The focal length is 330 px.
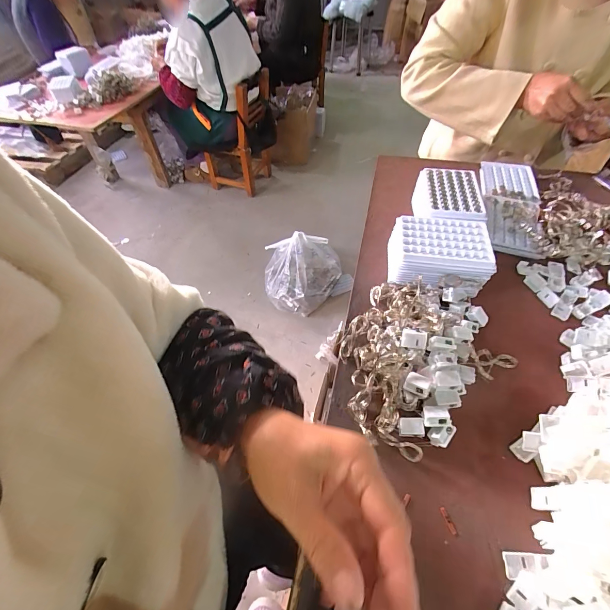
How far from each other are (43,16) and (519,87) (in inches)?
102.55

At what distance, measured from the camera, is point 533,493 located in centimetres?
32.3

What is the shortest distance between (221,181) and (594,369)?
1917 mm

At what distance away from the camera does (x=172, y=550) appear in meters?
0.22

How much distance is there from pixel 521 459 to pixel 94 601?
1.248 feet

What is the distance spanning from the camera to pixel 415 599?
0.17 meters

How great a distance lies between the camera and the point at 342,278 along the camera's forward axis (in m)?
1.43

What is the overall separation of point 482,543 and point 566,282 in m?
0.39

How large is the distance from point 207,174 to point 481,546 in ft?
6.51

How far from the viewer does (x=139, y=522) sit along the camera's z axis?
8.03 inches

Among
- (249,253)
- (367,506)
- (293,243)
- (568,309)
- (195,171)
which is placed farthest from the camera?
(195,171)

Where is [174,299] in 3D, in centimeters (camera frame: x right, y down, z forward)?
(-12.8, -0.6, 31.9)

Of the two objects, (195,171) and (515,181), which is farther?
(195,171)

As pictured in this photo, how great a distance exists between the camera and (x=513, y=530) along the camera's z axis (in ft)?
1.00

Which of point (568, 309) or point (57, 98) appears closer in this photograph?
point (568, 309)

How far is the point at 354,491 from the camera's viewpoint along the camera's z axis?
192mm

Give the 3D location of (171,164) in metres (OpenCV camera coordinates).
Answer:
(-0.793, -0.833, 1.939)

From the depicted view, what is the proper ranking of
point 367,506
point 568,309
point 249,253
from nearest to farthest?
point 367,506
point 568,309
point 249,253

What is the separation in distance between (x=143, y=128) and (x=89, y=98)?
292mm

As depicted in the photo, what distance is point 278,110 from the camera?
1.81 m

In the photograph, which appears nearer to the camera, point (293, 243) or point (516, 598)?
point (516, 598)

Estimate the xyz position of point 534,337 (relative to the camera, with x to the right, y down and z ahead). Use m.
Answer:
(0.306, 0.044, 0.434)

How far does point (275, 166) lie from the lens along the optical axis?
81.76 inches
